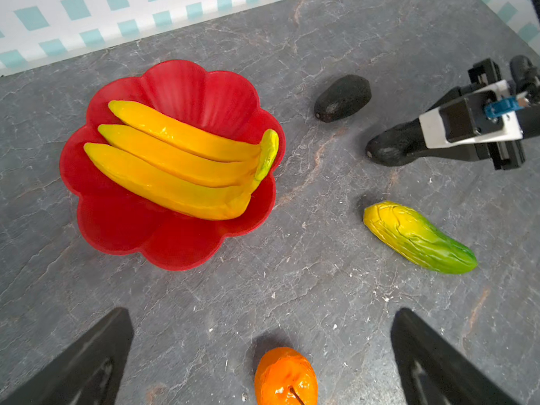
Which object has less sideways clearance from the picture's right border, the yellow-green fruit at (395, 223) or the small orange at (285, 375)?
The yellow-green fruit
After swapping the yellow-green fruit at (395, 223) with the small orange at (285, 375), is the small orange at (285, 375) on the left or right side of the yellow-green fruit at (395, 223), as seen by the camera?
Right
